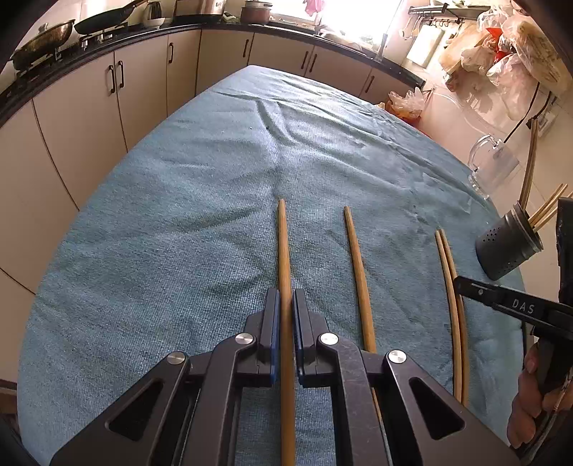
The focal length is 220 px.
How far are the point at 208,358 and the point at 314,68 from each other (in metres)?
1.458

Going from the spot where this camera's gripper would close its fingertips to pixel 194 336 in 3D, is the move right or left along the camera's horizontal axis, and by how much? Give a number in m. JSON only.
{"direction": "left", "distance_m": 0.048}

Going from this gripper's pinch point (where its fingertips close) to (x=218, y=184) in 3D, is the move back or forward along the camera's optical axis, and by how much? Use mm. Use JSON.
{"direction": "forward", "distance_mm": 34}

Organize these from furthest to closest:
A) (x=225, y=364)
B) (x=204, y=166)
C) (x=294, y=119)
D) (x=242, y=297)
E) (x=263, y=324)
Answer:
(x=294, y=119), (x=204, y=166), (x=242, y=297), (x=263, y=324), (x=225, y=364)

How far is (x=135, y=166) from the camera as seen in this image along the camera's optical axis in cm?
15.1

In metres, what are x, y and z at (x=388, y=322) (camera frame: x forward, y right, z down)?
(0.140, 0.075, 0.061)

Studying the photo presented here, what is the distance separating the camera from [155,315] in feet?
0.334

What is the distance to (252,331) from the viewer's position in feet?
0.275

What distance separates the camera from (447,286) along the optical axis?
6.84 inches

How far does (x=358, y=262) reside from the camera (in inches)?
6.08

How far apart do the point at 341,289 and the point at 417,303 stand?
0.076 meters

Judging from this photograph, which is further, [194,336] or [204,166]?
[204,166]

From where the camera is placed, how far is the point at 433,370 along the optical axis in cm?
12.3

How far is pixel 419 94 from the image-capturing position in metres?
0.825

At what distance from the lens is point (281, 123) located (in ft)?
0.799

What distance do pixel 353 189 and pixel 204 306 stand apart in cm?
17.2

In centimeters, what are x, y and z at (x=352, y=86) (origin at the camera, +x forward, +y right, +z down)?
(108.3, 42.2, -94.0)

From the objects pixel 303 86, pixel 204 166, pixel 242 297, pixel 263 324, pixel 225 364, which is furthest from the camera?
pixel 303 86

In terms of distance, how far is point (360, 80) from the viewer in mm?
1032

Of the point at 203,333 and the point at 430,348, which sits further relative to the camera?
the point at 430,348

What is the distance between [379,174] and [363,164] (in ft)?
0.075

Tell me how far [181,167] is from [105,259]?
0.319 feet

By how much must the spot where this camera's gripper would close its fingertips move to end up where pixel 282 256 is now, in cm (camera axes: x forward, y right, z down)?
(1.2, -0.1, -2.3)

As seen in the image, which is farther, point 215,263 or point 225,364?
point 215,263

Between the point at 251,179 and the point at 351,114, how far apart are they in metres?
0.273

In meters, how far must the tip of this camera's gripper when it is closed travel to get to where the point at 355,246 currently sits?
0.069

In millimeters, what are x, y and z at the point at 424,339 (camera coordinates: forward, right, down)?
(138, 113, 82)
